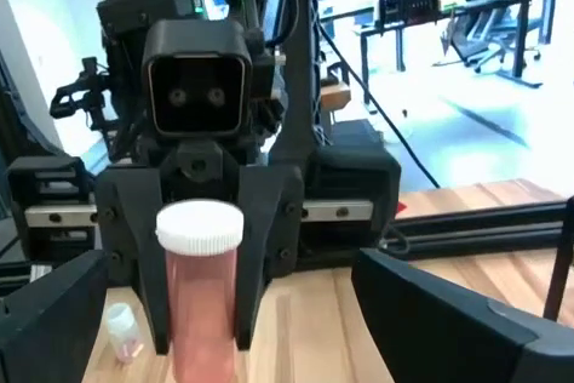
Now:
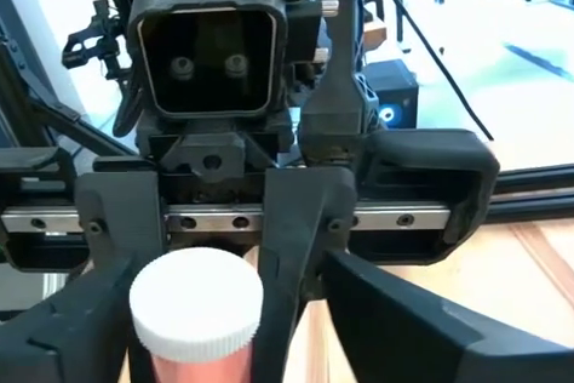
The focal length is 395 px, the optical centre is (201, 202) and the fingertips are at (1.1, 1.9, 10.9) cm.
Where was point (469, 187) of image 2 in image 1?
[383, 184]
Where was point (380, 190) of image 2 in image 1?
[323, 192]
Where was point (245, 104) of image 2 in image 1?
[222, 126]
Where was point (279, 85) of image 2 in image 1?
[246, 114]
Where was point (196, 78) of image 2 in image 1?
[187, 105]
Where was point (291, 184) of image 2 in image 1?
[258, 176]
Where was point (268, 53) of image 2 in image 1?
[239, 89]
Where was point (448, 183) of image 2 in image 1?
[369, 184]
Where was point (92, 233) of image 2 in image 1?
[106, 218]
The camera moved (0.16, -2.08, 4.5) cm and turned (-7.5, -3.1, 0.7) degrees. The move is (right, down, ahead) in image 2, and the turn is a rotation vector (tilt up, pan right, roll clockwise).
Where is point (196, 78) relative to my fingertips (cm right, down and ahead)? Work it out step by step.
In image 1: (187, 105)
Lens distortion: too large to triangulate
Estimated depth ≈ 13.5 cm
Right of the camera = (x - centre x) × depth / focal length = (196 - 201) × 13.5 / 395 = -0.2 cm
Down from the camera = (y - centre y) × depth / focal length = (78 - 202) × 13.5 / 395 = -4.2 cm
Offset = (right, down, depth) - fingertips = (-0.2, -4.2, 13.5) - (1.1, 1.9, 10.9) = (-1.3, -6.1, 2.6) cm
If I closed now, would that point be between the fingertips? no
